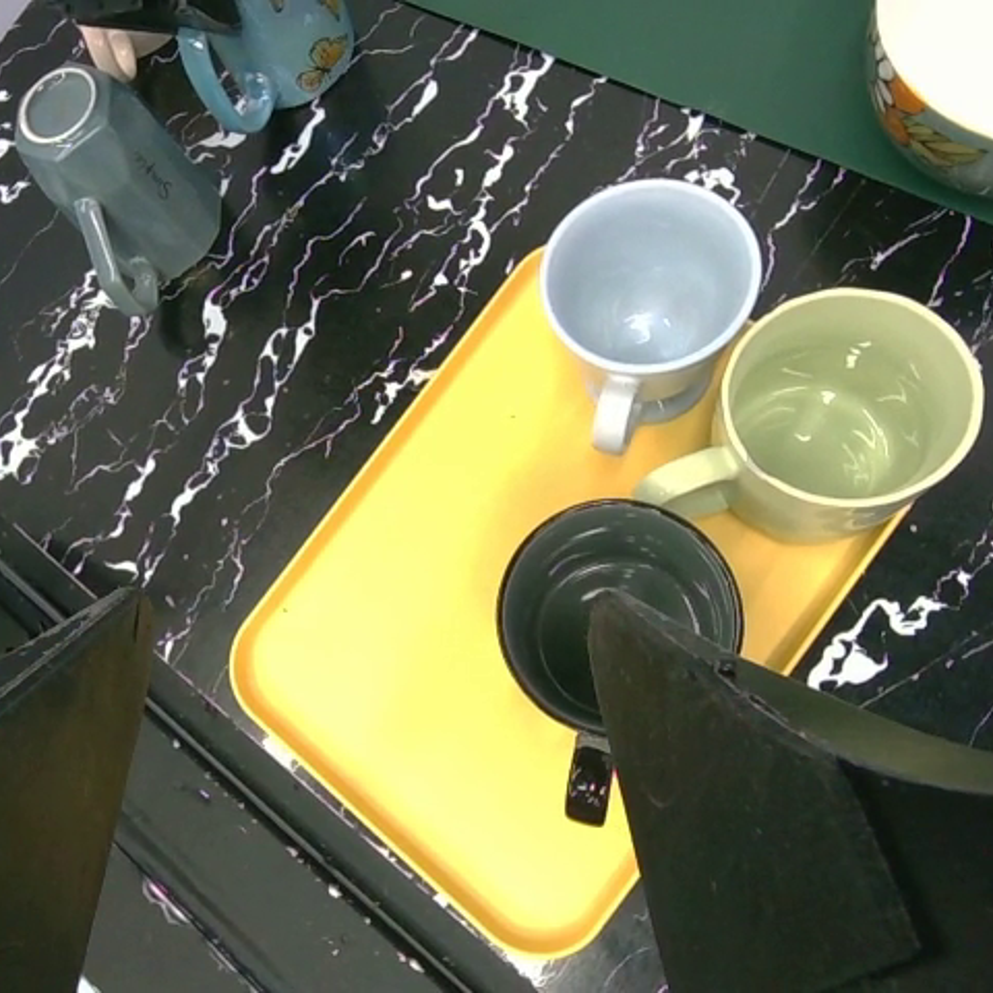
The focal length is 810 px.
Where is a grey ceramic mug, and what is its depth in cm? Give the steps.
Pixel: (143, 205)
Endpoints: (71, 217), (165, 133)
Span in pixels = √((165 − 71)² + (217 − 133)²) = 126 px
Real span ≈ 7.0 cm
Distance from the camera = focal length × real span / span in pixels = 810 × 7.0 / 126 = 45.0 cm
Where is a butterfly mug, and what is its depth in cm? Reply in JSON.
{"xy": [290, 50], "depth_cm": 48.2}
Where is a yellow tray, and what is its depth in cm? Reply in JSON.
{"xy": [367, 663], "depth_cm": 41.2}
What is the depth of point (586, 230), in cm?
34.3
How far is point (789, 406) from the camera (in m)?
0.376
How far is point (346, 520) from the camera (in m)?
0.434
